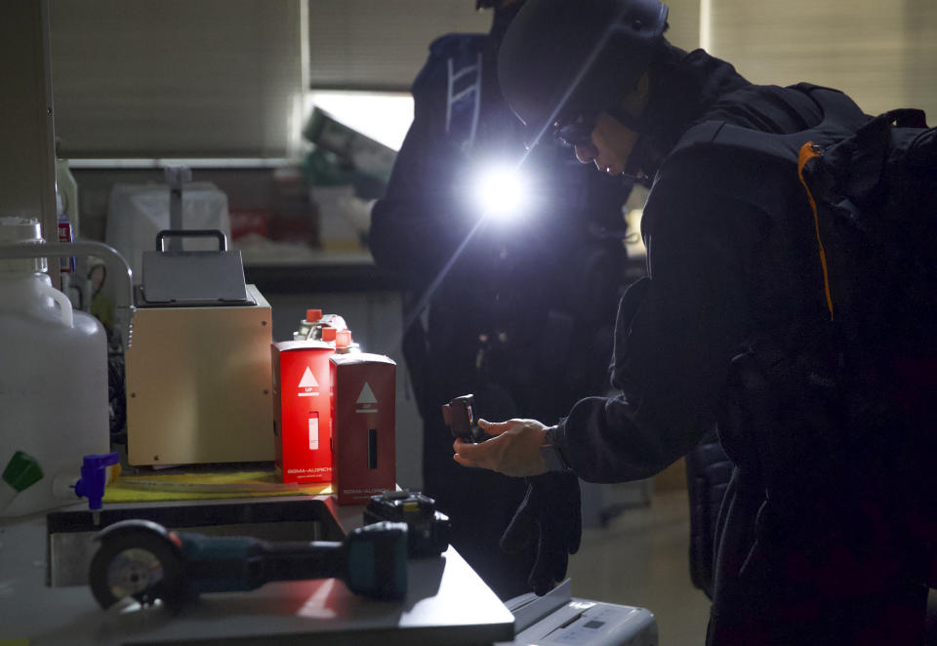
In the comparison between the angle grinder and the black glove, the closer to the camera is the angle grinder.
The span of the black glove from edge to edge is 0.4 feet.
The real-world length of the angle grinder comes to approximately 1.2 feet.
